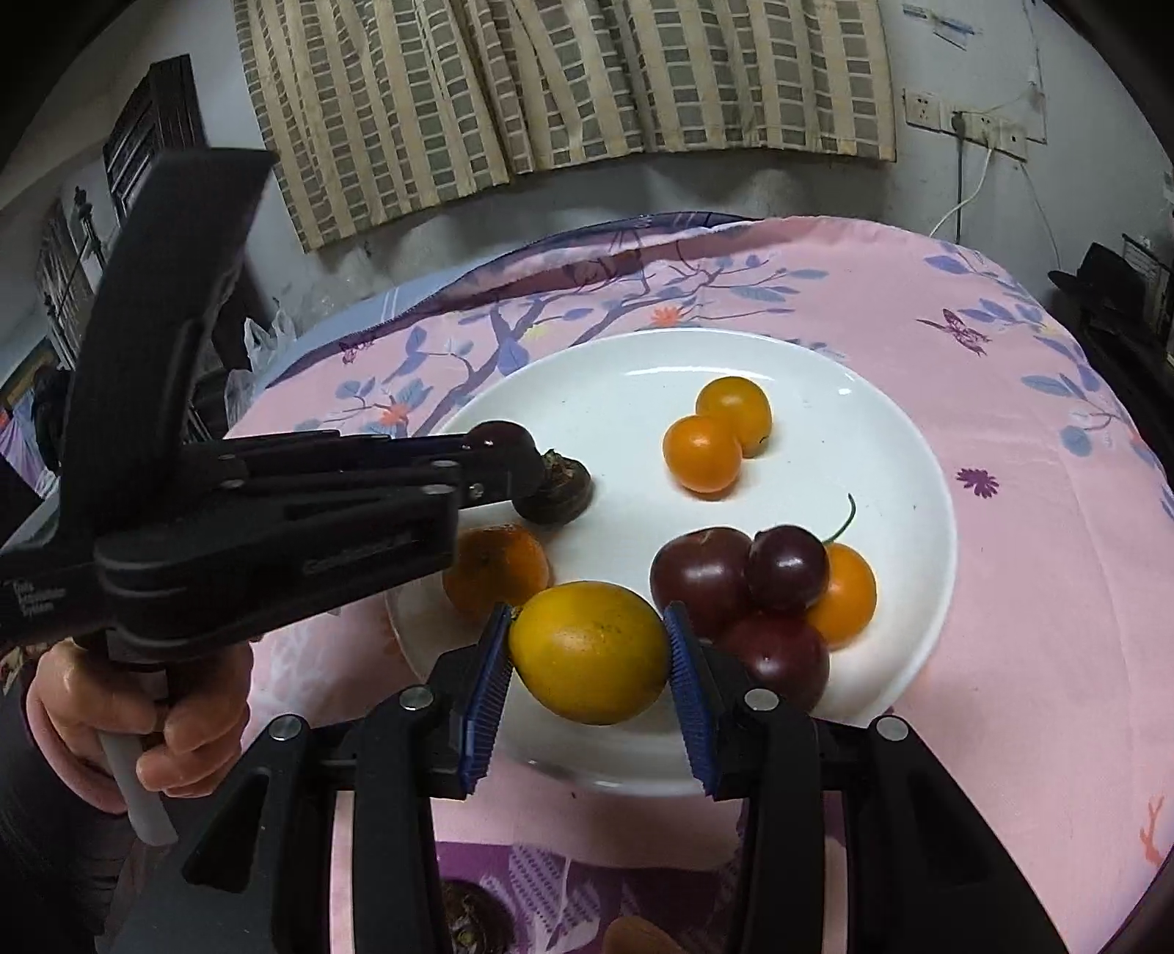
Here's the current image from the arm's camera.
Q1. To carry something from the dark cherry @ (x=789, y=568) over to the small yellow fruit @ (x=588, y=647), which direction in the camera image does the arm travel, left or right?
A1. Left.

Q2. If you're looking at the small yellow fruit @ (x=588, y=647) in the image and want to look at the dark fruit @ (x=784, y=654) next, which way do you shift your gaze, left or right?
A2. Right.

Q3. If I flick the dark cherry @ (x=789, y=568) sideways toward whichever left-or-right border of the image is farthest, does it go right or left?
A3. Left.

